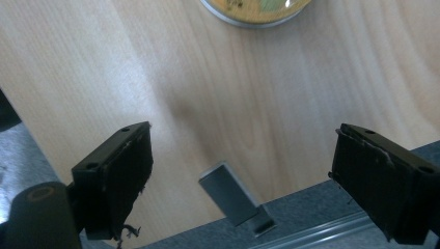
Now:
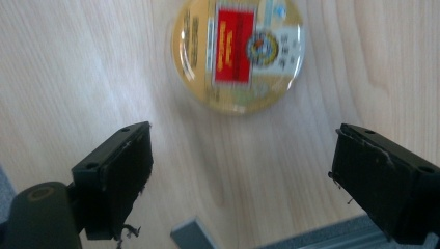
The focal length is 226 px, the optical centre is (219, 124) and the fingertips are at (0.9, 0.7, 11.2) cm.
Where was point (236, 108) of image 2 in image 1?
[261, 15]
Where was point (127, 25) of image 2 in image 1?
out of view
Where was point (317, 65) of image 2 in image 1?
out of view
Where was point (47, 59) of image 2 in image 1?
out of view
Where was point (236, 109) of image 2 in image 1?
[261, 17]
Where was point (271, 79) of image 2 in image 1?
out of view
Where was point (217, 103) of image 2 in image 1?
[240, 9]
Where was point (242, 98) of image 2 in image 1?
[268, 4]
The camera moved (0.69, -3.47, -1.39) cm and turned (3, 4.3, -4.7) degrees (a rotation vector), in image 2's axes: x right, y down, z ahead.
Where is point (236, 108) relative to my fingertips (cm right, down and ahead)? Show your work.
Match in image 1: (261, 15)
Lens distortion: small
With the camera's turn undone = (261, 15) rotated by (-3, -4.3, 4.7) degrees = (251, 33)
Parallax in y = 33 - 108 = -75 px
Pixels from centre = 33 - 124 = -91 px
Depth = (focal length × move down - pixels from centre × move ahead) / parallax = (226 × (-3.47) - (-91) × (-1.39)) / (-75) = (-784.22 - 126.49) / (-75) = -910.71 / (-75) = 12.1 cm
Right of the camera = (x - centre x) × depth / focal length = (236 - 219) × 12.1 / 226 = 0.9 cm
Down from the camera = (y - centre y) × depth / focal length = (108 - 124) × 12.1 / 226 = -0.9 cm
Offset = (right, down, depth) - fingertips = (0.9, -0.9, 12.1) - (0.9, 0.7, 11.2) = (0.0, -1.6, 0.9) cm
If I closed now, would that point be between the fingertips? maybe
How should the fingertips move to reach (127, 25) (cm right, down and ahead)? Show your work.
Match in image 1: out of view, so can't triangulate
Depth by eye ≈ 12.9 cm
Right of the camera = (x - centre x) × depth / focal length = (127 - 219) × 12.9 / 226 = -5.3 cm
Down from the camera = (y - centre y) × depth / focal length = (25 - 124) × 12.9 / 226 = -5.7 cm
Offset = (right, down, depth) - fingertips = (-5.3, -5.7, 12.9) - (0.9, 0.7, 11.2) = (-6.2, -6.4, 1.7) cm
If I closed now, would that point be between the fingertips? no
